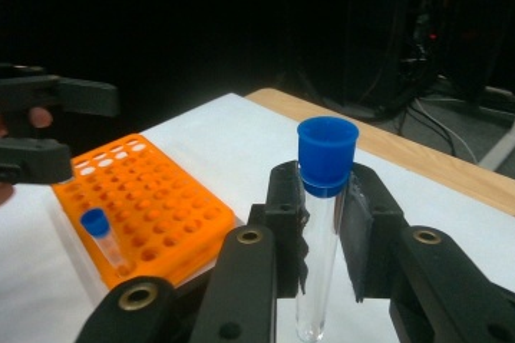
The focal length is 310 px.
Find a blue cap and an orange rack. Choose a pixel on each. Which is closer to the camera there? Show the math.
Blue cap: pixel (329, 134), depth ≈ 7.4 cm
Orange rack: pixel (172, 221), depth ≈ 30.8 cm
Depths: 7.4 < 30.8
Closer to the camera: blue cap
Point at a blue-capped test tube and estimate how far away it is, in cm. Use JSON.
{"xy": [93, 221], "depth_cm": 22.0}
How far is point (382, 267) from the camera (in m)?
0.07
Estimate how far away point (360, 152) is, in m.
0.46
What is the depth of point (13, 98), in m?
0.21
